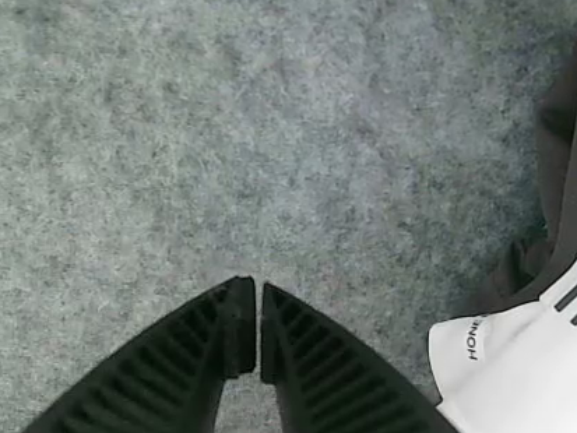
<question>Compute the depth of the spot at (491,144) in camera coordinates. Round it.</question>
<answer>23 centimeters</answer>
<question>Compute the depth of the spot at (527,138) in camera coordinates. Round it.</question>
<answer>23 centimeters</answer>
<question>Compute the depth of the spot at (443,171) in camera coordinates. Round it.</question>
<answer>23 centimeters</answer>
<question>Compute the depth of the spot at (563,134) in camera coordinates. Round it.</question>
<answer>21 centimeters</answer>
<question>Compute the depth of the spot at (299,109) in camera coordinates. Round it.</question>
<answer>22 centimeters</answer>
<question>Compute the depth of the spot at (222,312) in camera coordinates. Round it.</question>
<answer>12 centimeters</answer>
